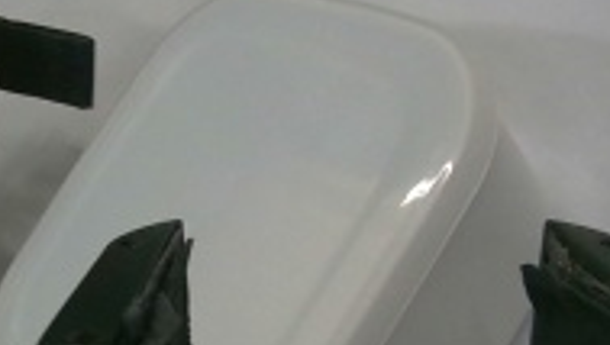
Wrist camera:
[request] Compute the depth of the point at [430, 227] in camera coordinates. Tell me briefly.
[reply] The depth of the point at [430, 227] is 12.5cm.
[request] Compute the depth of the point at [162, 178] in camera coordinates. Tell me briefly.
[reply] The depth of the point at [162, 178] is 17.3cm.
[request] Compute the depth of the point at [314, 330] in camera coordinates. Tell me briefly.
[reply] The depth of the point at [314, 330] is 12.4cm.
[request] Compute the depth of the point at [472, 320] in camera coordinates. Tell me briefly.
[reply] The depth of the point at [472, 320] is 17.0cm.
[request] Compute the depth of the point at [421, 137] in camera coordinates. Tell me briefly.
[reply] The depth of the point at [421, 137] is 13.1cm.
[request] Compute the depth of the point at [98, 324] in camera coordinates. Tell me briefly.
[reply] The depth of the point at [98, 324] is 7.1cm.
